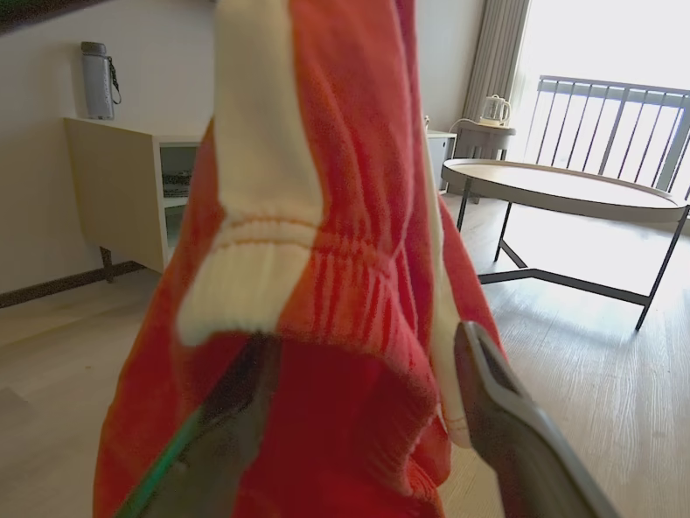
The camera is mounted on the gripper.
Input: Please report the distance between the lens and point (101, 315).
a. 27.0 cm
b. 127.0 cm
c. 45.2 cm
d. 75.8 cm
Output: b
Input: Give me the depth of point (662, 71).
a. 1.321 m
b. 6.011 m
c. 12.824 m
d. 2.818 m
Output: d
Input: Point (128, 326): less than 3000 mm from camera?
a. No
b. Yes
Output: b
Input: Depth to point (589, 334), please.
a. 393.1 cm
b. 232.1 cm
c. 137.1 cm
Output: c
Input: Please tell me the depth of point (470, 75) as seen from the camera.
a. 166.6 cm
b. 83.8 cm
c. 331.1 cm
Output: c
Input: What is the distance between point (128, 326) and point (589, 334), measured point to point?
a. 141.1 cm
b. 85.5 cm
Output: a
